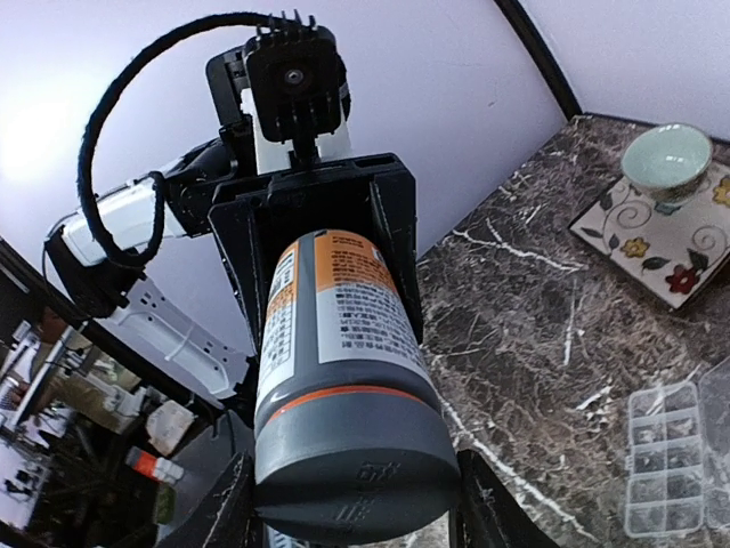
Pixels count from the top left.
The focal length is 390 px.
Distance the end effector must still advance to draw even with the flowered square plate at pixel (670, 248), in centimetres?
25.2

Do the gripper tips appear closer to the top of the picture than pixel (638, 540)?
yes

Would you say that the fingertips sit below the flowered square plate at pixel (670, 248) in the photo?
yes

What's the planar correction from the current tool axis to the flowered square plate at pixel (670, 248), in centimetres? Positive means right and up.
(34.7, -2.9)

